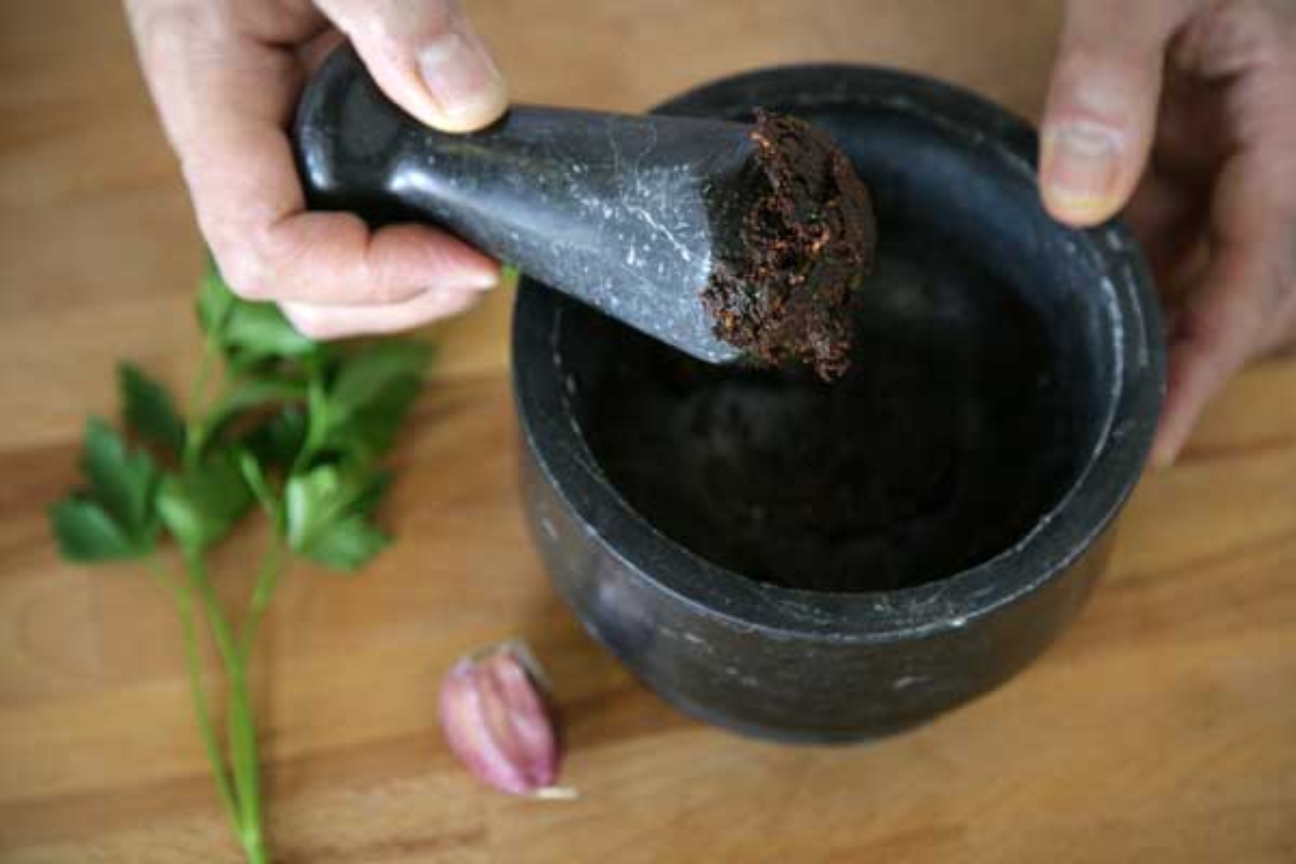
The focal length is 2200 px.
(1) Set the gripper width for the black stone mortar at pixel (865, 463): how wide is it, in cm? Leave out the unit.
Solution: 13.5
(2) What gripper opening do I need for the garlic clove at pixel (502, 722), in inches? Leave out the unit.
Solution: 0.9
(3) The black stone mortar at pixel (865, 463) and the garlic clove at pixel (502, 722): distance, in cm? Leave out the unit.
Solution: 9.4
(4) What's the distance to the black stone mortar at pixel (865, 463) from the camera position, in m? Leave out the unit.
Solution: 0.467
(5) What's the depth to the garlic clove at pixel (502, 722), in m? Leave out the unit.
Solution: 0.460
